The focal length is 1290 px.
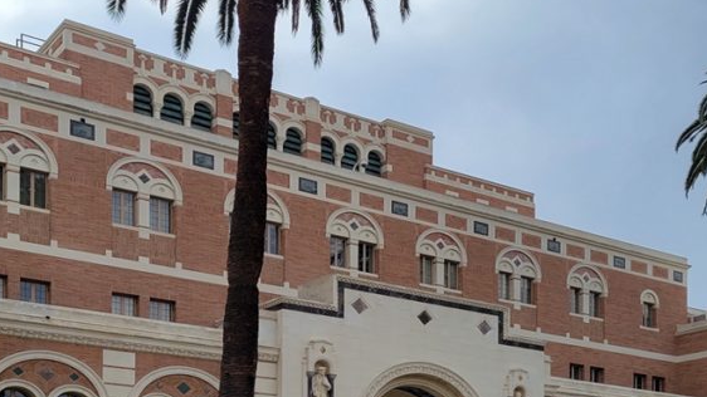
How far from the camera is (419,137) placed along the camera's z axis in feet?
181

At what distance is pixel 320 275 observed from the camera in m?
46.2

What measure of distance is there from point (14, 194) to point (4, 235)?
1.35 m

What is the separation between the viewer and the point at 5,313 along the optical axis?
32707 millimetres

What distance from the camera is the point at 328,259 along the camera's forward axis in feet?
153

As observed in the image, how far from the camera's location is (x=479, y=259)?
51.8 metres

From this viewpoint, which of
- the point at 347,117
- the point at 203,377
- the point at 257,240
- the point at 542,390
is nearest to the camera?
the point at 257,240

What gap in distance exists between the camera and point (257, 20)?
87.5ft

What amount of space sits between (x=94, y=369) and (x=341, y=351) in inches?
311

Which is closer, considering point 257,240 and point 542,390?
point 257,240

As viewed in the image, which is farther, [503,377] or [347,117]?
[347,117]

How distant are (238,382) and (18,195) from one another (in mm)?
16610

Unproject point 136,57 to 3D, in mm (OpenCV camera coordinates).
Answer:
(-7806, -5082, 46647)

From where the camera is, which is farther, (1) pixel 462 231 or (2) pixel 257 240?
(1) pixel 462 231

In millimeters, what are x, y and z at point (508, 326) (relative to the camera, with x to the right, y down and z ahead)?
(5342, 4389, 44006)

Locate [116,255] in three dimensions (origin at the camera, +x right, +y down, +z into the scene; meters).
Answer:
(-7.56, 1.83, 41.06)

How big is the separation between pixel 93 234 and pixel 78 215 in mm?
785

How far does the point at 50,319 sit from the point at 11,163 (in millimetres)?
7437

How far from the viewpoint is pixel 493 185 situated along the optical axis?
189ft

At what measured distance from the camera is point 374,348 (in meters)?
39.5

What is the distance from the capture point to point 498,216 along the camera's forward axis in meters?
52.7

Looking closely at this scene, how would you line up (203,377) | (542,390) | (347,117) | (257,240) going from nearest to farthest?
(257,240), (203,377), (542,390), (347,117)

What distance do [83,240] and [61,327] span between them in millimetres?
6991
